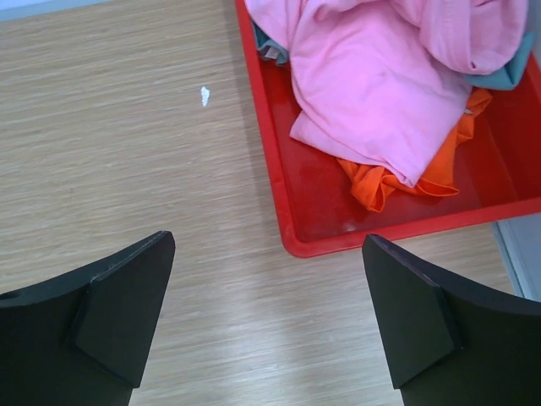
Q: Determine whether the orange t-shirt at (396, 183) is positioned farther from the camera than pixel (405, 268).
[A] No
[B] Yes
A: [B]
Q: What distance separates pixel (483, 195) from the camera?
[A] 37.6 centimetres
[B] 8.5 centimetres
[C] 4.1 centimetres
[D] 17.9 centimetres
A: [A]
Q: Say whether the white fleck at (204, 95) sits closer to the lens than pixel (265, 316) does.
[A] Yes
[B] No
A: [B]
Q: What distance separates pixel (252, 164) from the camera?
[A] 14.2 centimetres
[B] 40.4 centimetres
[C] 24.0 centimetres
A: [B]
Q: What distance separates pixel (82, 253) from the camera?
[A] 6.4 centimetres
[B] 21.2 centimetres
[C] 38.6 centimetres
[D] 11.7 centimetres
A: [C]
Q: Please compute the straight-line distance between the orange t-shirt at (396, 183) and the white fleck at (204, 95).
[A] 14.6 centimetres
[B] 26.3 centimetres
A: [B]
